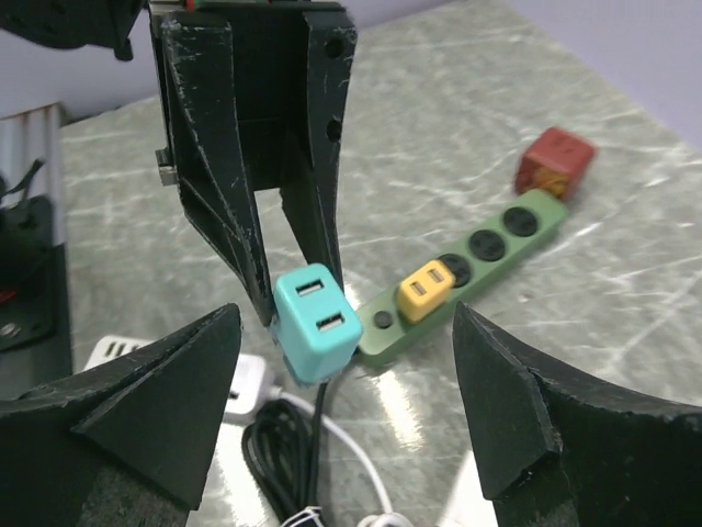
Pixel column 85, row 169 lies at roughly 55 cm from the camera.
In camera coordinates, pixel column 250, row 490 has a depth of 33 cm.
Out of pixel column 582, row 260 and pixel column 125, row 79, the one further from the camera is pixel column 125, row 79.
In this image, the depth of pixel column 297, row 85 is roughly 18 cm.
The straight-line distance between pixel column 297, row 85 and pixel column 325, row 41 is 2 cm.
